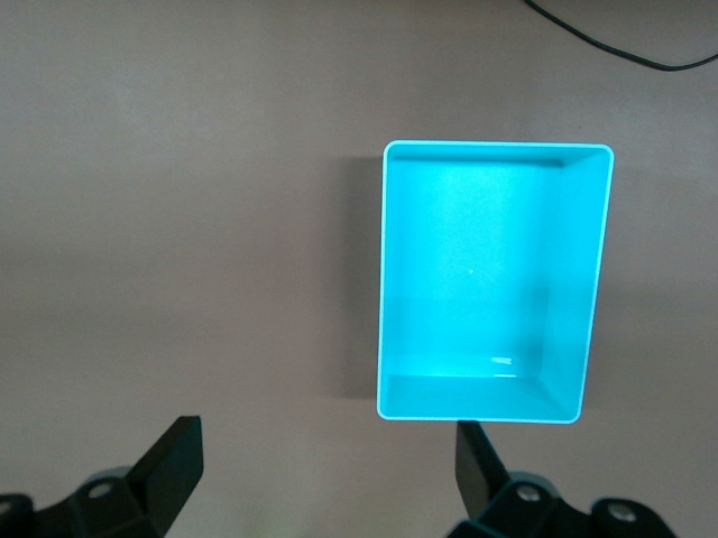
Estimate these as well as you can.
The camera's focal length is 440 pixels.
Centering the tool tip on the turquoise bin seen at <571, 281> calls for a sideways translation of 0.269 m to the right.
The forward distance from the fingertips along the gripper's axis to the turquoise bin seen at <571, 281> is 0.361 m.
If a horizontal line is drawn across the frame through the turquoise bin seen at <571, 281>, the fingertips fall below it.
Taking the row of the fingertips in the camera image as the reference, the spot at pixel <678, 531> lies below it.
